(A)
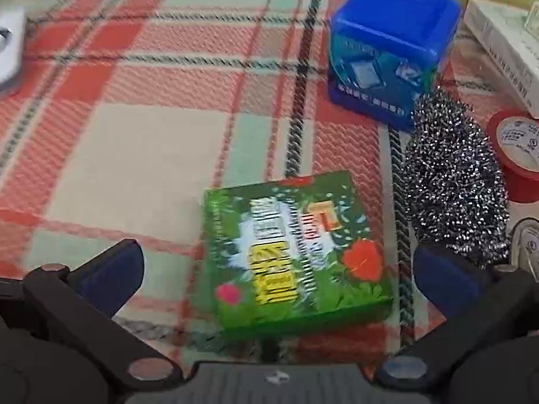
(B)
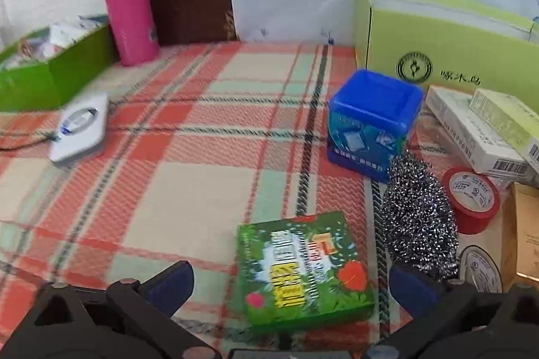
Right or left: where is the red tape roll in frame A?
right

